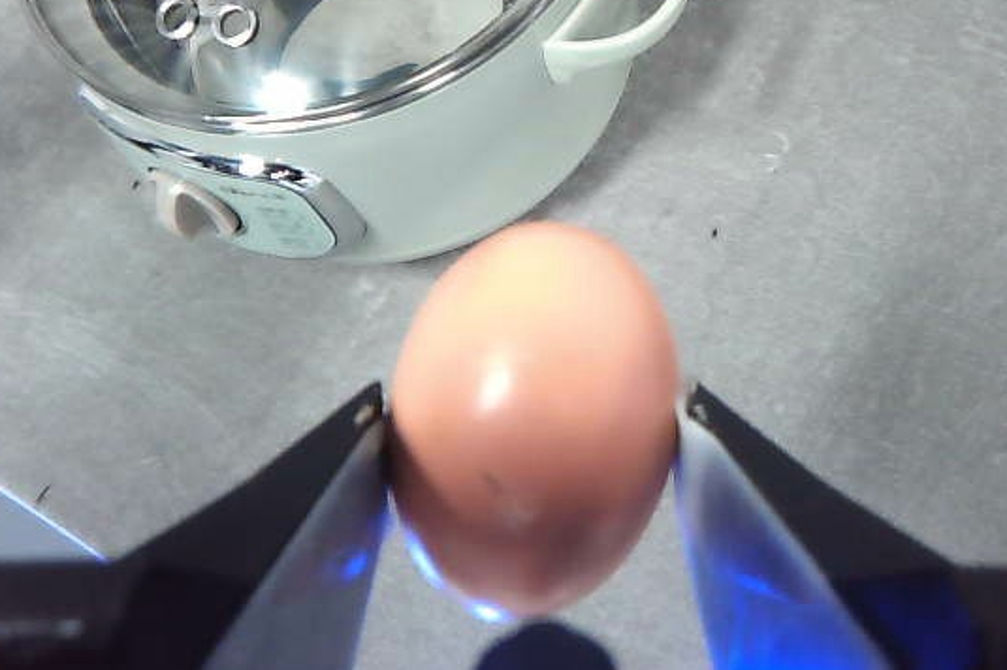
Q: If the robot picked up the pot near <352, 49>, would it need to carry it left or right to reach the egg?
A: right
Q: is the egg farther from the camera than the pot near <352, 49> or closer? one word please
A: closer
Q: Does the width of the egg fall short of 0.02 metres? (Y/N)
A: N
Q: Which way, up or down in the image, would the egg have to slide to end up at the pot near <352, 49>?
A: up
